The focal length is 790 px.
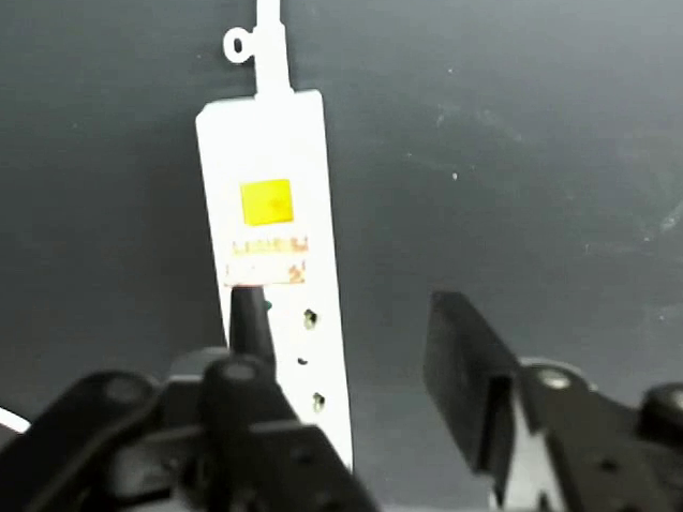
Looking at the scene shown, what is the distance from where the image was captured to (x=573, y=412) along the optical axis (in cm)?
12.3

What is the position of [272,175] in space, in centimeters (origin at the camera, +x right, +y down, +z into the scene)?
(-2.8, -3.3, 31.9)

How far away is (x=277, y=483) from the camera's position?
92mm

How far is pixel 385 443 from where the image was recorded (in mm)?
406

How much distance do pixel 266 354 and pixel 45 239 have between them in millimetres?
264

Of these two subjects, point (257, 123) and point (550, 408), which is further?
point (257, 123)

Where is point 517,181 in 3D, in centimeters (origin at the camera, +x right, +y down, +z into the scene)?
(7.4, -3.2, 35.9)

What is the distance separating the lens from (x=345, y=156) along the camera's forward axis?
35.6 cm

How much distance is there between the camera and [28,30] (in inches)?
13.28

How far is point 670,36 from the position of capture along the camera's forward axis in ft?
1.111

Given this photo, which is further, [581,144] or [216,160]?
[581,144]

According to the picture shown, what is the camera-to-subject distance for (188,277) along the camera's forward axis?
0.375 metres

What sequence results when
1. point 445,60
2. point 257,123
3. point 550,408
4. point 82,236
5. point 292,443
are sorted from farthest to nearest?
point 82,236, point 445,60, point 257,123, point 550,408, point 292,443

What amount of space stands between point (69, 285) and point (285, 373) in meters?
0.120

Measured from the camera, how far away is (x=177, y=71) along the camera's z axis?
343 mm

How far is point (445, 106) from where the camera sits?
34.7 cm

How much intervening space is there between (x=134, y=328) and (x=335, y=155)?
0.132 meters

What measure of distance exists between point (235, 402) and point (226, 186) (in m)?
0.212

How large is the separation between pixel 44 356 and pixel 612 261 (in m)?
0.275

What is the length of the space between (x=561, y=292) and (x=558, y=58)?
104 millimetres

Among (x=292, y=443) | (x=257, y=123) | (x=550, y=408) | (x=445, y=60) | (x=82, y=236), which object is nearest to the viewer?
(x=292, y=443)

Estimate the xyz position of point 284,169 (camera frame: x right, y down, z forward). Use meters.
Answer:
(-0.023, -0.035, 0.318)
